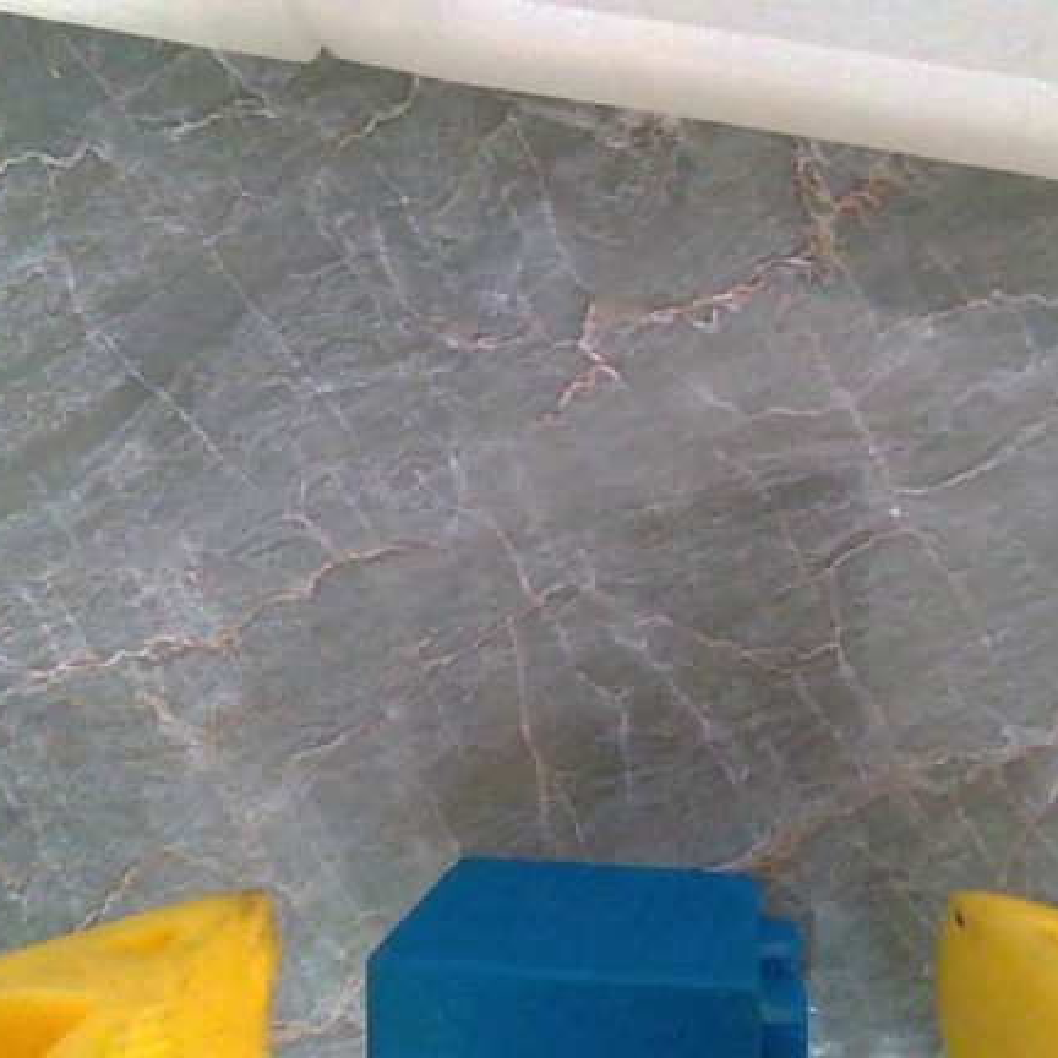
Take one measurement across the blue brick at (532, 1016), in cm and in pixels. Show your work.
Physical size ≈ 4.3 cm
Endpoints: (368, 1016), (806, 1016)
Size in pixels = 806 − 368 = 438 px
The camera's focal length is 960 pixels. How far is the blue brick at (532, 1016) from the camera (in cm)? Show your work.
Distance from the camera = focal length × physical size / size in pixels = 960 × 4.3 / 438 = 9.4 cm
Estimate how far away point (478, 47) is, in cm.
9.0
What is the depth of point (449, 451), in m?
0.12
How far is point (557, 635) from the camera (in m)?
0.12
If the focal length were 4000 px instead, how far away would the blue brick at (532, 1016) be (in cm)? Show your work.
Distance from the camera = focal length × physical size / size in pixels = 4000 × 4.3 / 438 = 39.3 cm
